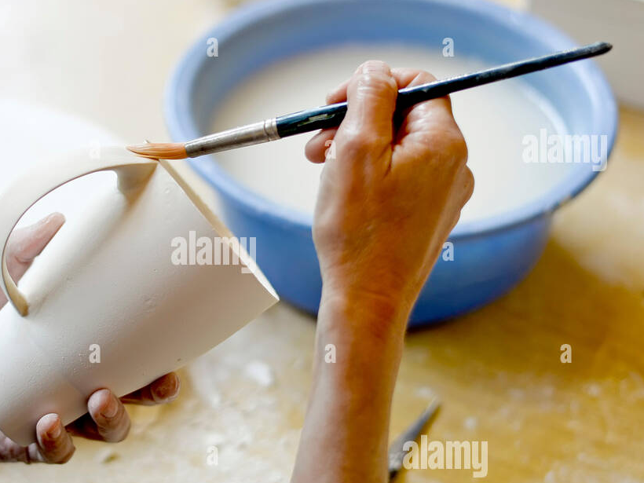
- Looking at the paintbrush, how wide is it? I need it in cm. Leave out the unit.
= 0.8
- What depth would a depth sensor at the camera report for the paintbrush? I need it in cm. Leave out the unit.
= 68.6
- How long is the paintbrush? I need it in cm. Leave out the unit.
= 21.9
